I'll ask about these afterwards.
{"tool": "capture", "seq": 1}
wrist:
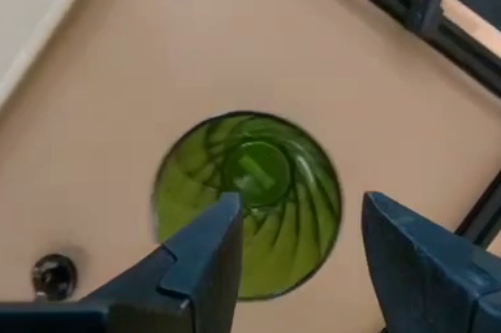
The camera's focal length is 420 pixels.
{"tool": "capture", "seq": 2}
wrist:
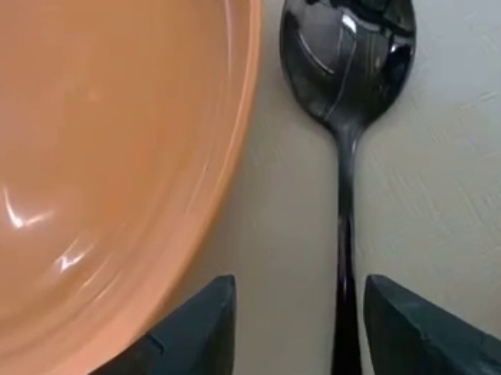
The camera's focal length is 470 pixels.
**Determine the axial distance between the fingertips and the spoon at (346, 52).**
~4.5 centimetres

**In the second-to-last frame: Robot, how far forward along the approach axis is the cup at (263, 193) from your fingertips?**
~21.9 centimetres

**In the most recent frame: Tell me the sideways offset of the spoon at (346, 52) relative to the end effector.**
right: 1.2 centimetres

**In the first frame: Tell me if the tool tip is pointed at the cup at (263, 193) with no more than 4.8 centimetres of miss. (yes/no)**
no

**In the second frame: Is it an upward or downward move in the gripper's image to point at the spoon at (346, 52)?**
up

